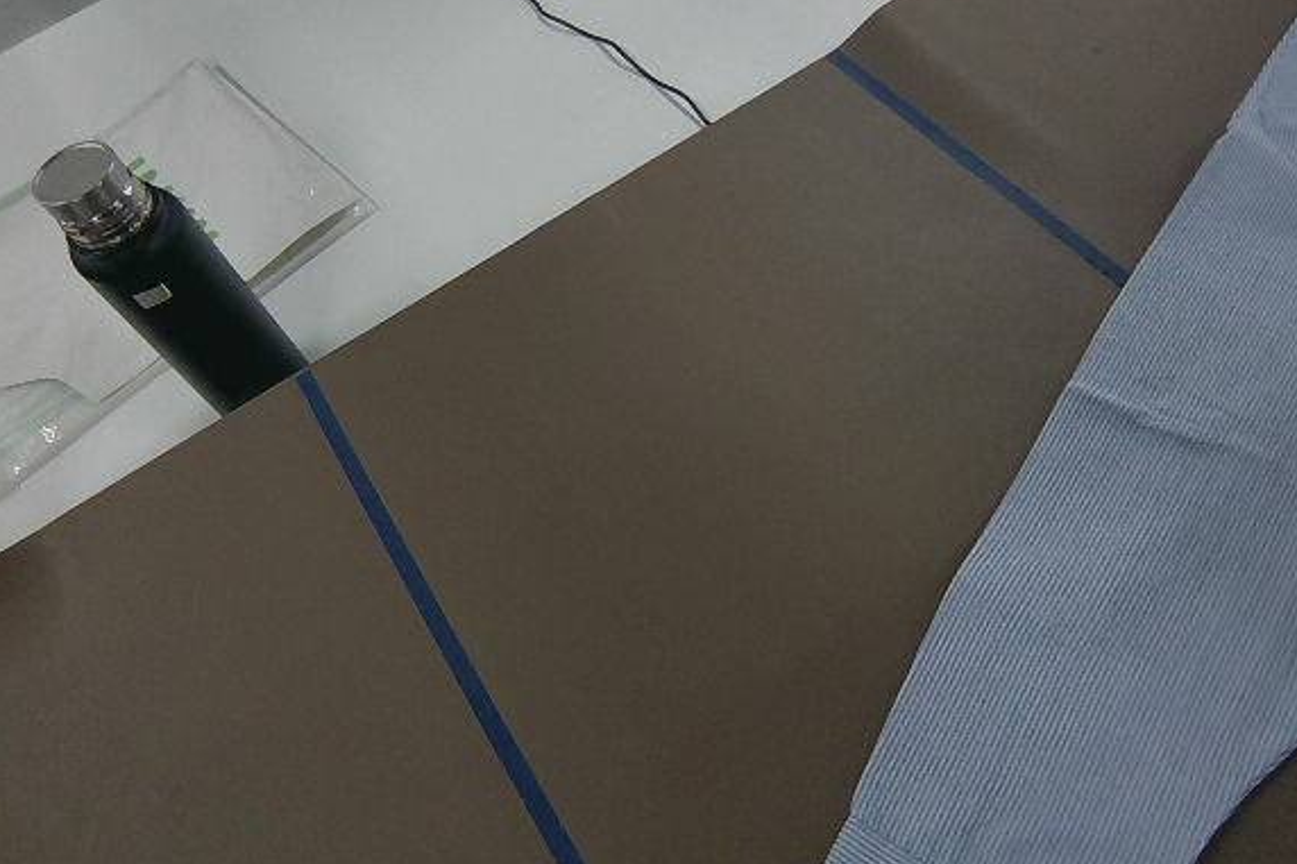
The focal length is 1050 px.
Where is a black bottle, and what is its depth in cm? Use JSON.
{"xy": [137, 241], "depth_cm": 59.6}
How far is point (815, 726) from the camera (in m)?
0.475
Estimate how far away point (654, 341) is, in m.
0.603
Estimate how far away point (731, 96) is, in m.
0.846
